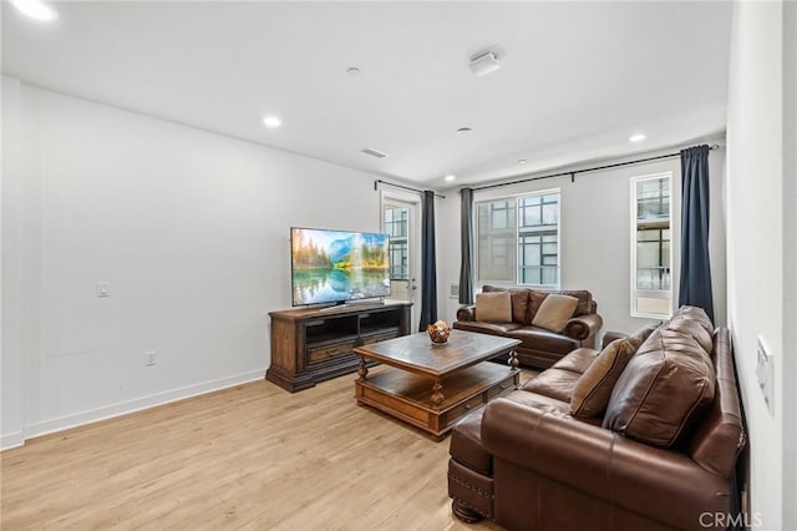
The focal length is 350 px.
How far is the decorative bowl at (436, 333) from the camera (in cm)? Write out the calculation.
Endpoints: (426, 330), (450, 330)
Actual size ≈ 22.9 cm
Size in pixels = 450 − 426 = 24 px
Depth = focal length × actual size ÷ size in pixels = 350 × 22.9 ÷ 24 = 334.0 cm
